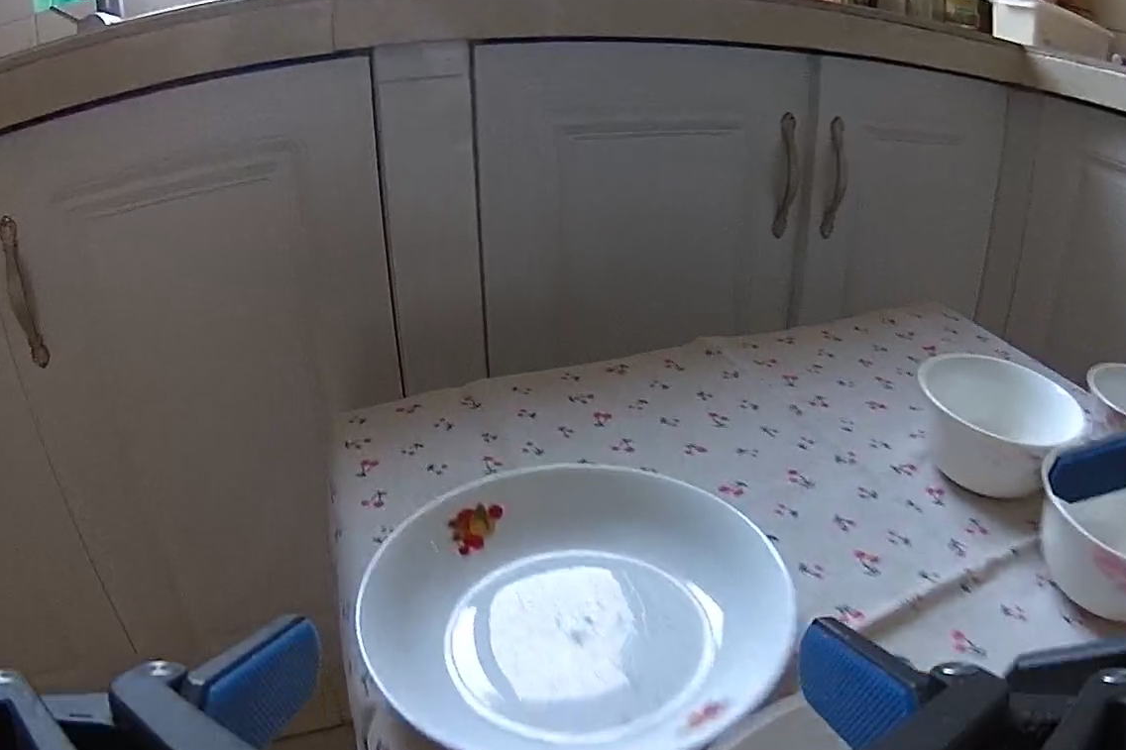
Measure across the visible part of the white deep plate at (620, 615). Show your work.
Physical span ≈ 17.5 cm
Edges: (356, 621), (796, 621)
Span in pixels = 796 − 356 = 440 px
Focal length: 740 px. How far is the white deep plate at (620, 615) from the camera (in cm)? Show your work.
Depth = focal length × physical span ÷ span in pixels = 740 × 17.5 ÷ 440 = 29.4 cm
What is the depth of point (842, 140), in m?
0.741
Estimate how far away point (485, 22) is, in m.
0.522
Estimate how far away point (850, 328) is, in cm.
58.7
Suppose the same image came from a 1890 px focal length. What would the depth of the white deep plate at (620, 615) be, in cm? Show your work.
Depth = focal length × physical span ÷ span in pixels = 1890 × 17.5 ÷ 440 = 75.2 cm
